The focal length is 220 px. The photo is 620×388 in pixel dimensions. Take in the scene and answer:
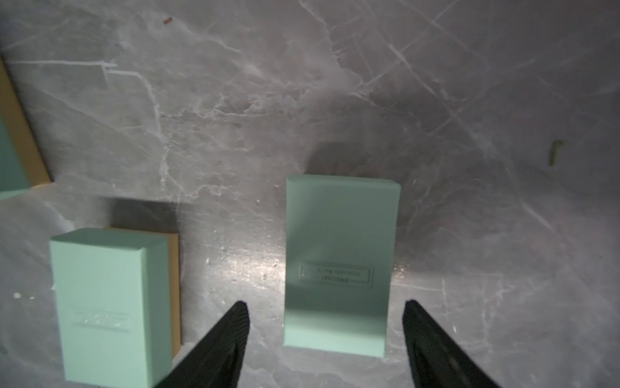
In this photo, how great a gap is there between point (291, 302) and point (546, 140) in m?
0.151

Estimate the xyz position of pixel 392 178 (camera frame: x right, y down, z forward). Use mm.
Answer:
(41, -5, 121)

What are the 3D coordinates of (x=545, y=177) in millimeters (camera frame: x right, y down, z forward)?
(120, -6, 115)

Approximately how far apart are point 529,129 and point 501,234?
0.175ft

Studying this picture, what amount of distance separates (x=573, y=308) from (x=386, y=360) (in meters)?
0.109

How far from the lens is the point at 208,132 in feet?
0.411

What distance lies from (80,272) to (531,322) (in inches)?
9.78

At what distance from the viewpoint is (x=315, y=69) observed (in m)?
0.116

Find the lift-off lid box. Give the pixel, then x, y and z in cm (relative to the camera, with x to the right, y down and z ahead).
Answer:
[338, 262], at (0.9, 3.1, 9.9)

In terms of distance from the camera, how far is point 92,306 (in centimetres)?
11.4

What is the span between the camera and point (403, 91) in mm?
115

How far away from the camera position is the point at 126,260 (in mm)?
110

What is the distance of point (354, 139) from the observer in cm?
12.0

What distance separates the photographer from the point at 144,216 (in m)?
0.136

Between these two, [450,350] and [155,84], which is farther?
[155,84]

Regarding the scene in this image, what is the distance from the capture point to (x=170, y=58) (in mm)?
121

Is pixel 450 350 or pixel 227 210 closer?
pixel 450 350
